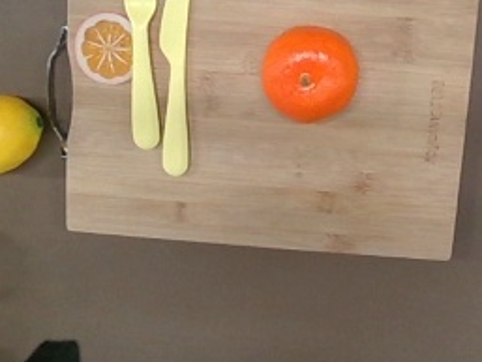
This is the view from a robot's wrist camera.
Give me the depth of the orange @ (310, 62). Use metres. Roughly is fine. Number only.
0.54

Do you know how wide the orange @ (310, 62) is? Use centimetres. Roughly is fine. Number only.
7

